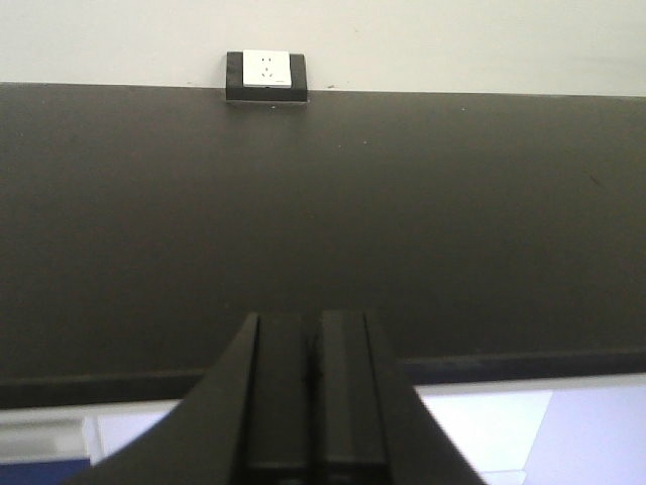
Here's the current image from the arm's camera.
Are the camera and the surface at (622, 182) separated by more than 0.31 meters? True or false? True.
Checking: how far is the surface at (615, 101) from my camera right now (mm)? 1050 millimeters.
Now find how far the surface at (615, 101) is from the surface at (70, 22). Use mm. 1083 millimeters.
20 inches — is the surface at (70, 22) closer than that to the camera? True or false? False.
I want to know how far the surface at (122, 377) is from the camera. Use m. 0.31 meters.
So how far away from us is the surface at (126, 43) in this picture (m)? 0.91 meters.
